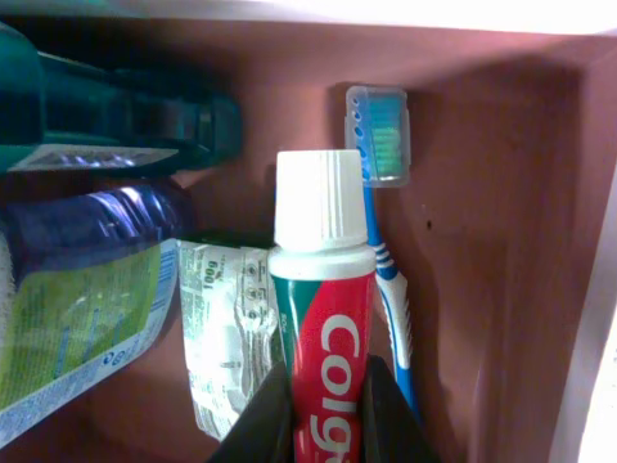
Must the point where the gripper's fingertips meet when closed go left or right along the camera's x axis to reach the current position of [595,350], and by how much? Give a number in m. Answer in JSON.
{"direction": "right", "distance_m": 0.053}

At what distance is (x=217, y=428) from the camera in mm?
167

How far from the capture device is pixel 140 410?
0.215 metres

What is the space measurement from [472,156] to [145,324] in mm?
144

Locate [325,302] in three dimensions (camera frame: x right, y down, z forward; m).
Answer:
(0.003, 0.013, 0.075)

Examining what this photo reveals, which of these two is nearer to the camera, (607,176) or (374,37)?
(607,176)

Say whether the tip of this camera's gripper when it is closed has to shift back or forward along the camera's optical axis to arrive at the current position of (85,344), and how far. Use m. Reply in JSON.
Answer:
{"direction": "forward", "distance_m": 0.039}

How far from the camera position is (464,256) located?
0.537 ft

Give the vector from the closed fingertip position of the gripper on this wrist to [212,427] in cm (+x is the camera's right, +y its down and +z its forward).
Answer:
(-4.0, 4.6, 7.5)

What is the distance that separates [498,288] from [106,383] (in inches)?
7.77

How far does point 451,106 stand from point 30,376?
16.4cm

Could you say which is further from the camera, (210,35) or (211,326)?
(211,326)

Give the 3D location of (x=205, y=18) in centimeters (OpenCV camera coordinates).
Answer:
(-2.4, -5.0, 9.7)

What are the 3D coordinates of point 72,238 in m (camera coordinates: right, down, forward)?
(-0.071, 0.002, 0.125)

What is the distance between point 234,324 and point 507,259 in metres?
0.107

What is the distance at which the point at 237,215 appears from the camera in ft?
0.610

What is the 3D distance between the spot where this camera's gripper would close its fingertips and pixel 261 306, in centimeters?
6.1

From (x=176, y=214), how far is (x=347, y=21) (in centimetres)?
11.7

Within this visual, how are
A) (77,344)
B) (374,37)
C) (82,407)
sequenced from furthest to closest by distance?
1. (82,407)
2. (77,344)
3. (374,37)

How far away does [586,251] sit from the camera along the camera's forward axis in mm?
82

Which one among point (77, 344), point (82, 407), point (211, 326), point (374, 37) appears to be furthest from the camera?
point (82, 407)

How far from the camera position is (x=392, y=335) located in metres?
0.170

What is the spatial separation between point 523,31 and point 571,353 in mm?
64

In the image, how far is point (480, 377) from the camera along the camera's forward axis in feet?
0.554

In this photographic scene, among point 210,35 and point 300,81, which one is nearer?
point 210,35

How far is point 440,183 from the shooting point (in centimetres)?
16.2

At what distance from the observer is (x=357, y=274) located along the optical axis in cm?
7.6
